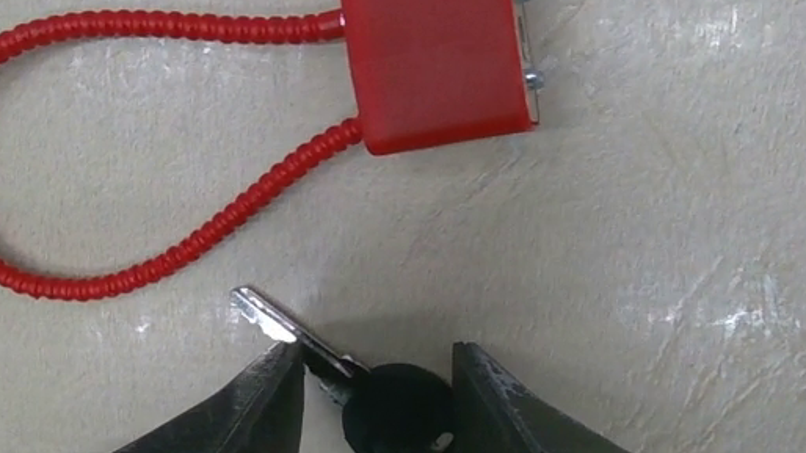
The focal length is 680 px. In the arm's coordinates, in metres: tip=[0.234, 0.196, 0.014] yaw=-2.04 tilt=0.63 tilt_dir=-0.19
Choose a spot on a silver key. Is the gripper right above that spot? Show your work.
Silver key: pixel (262, 311)
Spot straight below the gripper: (381, 355)
Gap right in the picture ≈ -0.027 m
Gap up in the picture ≈ 0.009 m
Picture right, in the arm's axes = (cos(yaw), sin(yaw)) = (cos(-2.04), sin(-2.04)) = (-0.452, -0.892)
Picture up, in the arm's axes = (-sin(yaw), cos(yaw)) = (0.892, -0.452)
Move = gap right * picture right + gap up * picture up = -0.027 * (-0.452, -0.892) + 0.009 * (0.892, -0.452) = (0.020, 0.020) m
Goal = tip + move = (0.234, 0.196) + (0.020, 0.020) = (0.254, 0.216) m
Length of the move = sqrt(0.020^2 + 0.020^2) = 0.028 m
Lined up (within 0.02 m)? 0.028 >= 0.02, so no
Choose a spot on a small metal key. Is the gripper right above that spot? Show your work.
Small metal key: pixel (397, 400)
Spot straight below the gripper: (381, 355)
Gap right in the picture ≈ 0.005 m
Gap up in the picture ≈ -0.009 m
Picture right, in the arm's axes = (cos(yaw), sin(yaw)) = (cos(-2.04), sin(-2.04)) = (-0.452, -0.892)
Picture up, in the arm's axes = (-sin(yaw), cos(yaw)) = (0.892, -0.452)
Move = gap right * picture right + gap up * picture up = 0.005 * (-0.452, -0.892) + (-0.009) * (0.892, -0.452) = (-0.010, 0.000) m
Goal = tip + move = (0.234, 0.196) + (-0.010, 0.000) = (0.224, 0.196) m
Length of the move = sqrt((-0.010)^2 + 0.000^2) = 0.010 m
Lined up (within 0.02 m)? 0.010 < 0.02, so yes
